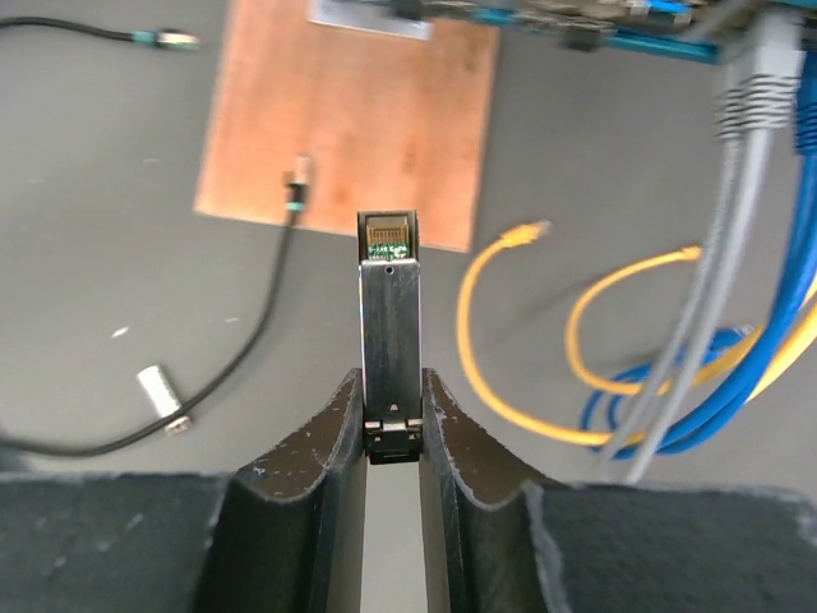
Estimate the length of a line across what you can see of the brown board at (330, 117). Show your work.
Physical size ≈ 22.3 cm
Edge pixels: (215, 101), (483, 139)
Size in the image = sqrt((483 - 215)^2 + (139 - 101)^2) = 271 px
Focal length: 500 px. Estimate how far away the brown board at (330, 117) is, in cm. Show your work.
Distance = focal length * physical size / size in the image = 500 * 22.3 / 271 = 41.1 cm
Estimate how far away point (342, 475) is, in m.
0.074
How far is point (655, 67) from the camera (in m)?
0.437
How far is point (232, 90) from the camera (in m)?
0.407
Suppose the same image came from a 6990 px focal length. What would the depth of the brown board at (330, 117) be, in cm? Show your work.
Distance = focal length * physical size / size in the image = 6990 * 22.3 / 271 = 575.2 cm
